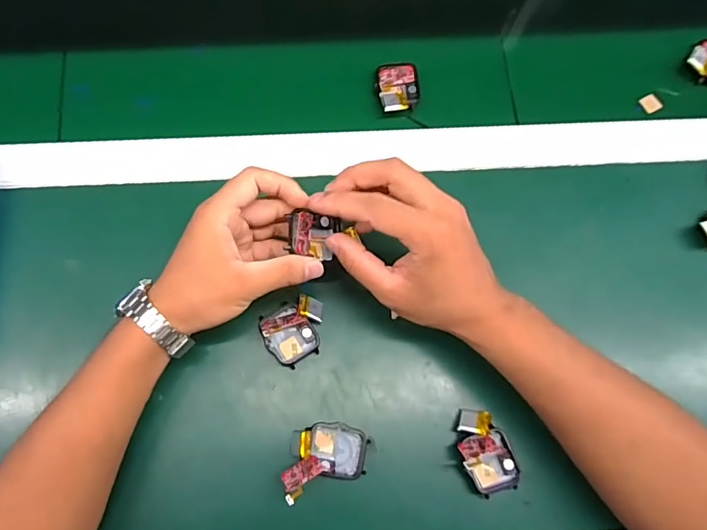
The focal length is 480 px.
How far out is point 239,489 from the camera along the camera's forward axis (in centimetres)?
34.5

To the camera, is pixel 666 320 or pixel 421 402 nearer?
pixel 421 402

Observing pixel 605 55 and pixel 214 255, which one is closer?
pixel 214 255

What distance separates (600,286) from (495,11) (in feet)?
3.020

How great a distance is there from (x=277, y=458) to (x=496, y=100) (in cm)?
37.1

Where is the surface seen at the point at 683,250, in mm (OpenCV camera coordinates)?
(265, -8, 443)

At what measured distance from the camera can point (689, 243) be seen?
1.462 feet

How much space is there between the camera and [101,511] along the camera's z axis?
0.997 feet

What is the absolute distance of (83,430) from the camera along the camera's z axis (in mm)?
280

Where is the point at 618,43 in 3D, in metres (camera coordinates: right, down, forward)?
(0.237, -0.200, 0.508)

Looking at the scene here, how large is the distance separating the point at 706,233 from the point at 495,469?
26.0 cm

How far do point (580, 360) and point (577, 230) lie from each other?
0.144 metres

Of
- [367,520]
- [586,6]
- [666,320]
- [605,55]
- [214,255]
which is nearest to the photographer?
[214,255]

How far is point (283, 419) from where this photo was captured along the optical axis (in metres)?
0.364

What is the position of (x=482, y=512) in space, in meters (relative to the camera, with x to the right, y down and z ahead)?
(0.095, 0.189, 0.367)

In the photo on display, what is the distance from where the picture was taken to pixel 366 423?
370 mm

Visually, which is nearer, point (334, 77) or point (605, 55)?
point (334, 77)

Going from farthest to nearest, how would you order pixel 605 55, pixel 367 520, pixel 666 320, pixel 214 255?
pixel 605 55 > pixel 666 320 > pixel 367 520 > pixel 214 255

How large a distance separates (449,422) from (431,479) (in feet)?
0.151

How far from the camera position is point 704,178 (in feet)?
1.524

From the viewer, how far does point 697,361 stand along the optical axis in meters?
0.421

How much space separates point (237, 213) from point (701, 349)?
0.381 m

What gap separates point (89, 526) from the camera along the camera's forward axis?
0.293 meters
